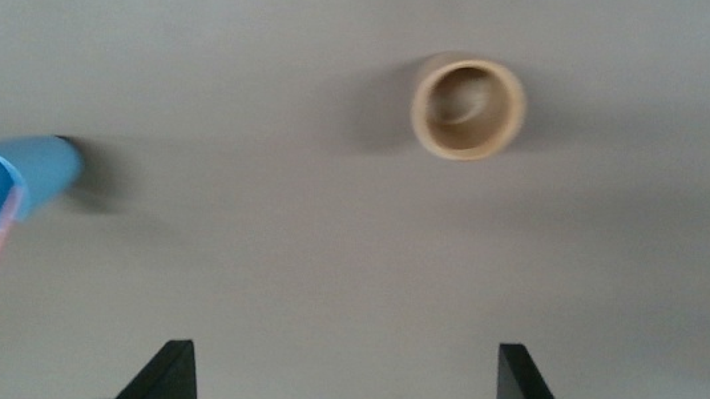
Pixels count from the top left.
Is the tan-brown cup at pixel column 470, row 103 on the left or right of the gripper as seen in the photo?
Right.
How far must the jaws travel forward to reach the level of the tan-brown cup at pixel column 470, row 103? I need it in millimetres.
360 millimetres.
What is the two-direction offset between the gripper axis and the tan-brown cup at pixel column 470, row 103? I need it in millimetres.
Right: 98 millimetres and up: 84 millimetres.
